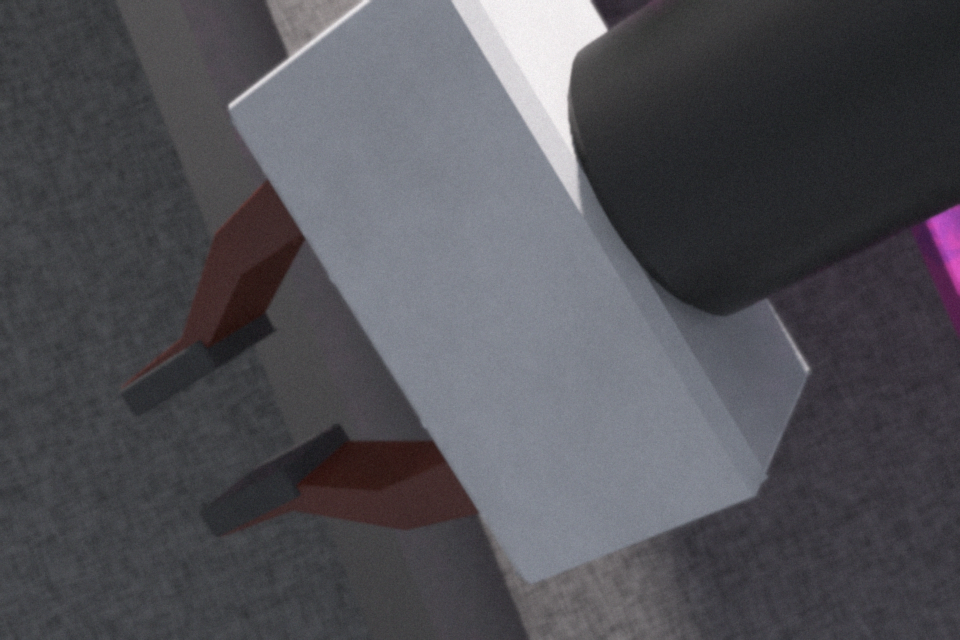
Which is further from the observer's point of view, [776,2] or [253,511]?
[253,511]

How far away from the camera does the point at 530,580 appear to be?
0.241 meters

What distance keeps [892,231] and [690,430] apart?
4.8cm

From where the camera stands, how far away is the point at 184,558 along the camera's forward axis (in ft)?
4.105

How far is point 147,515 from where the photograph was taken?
125.4 cm

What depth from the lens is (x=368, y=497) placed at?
0.268 meters

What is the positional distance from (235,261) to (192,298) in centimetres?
104.0

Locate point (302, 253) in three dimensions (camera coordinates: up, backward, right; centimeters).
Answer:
(2.7, -49.4, -7.1)

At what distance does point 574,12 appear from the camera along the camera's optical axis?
0.789 ft

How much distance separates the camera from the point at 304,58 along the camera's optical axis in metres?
0.222

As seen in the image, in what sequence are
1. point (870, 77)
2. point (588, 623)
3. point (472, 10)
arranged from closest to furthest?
point (870, 77), point (472, 10), point (588, 623)

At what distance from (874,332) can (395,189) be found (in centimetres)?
112.7

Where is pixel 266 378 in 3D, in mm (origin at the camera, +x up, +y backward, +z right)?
(-60, -1265, -219)

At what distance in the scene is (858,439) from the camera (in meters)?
1.260

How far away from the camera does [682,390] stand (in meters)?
0.214

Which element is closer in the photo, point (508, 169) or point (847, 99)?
point (847, 99)

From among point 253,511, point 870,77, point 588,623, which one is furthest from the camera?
point 588,623

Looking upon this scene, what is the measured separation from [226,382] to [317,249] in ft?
3.471

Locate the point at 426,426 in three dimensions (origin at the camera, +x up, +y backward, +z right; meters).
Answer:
(-0.021, -0.241, -0.010)

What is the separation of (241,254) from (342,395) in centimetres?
16.8

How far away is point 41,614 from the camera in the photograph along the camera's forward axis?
1247 mm

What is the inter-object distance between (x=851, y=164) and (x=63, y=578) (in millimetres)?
1197
